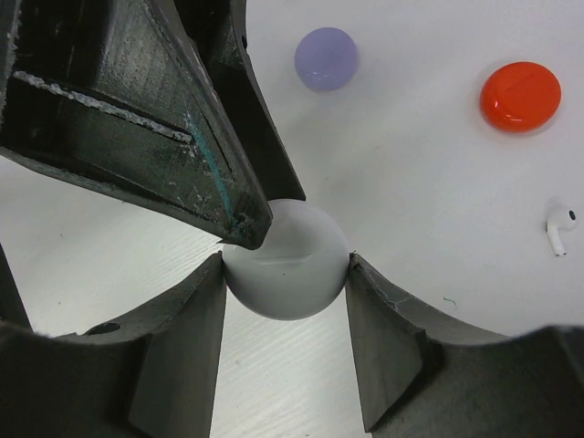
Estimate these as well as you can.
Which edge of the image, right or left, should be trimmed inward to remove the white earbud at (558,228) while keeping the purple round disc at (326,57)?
right
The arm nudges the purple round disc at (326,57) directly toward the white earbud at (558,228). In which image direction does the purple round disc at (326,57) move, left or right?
right
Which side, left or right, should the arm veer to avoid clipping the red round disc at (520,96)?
left
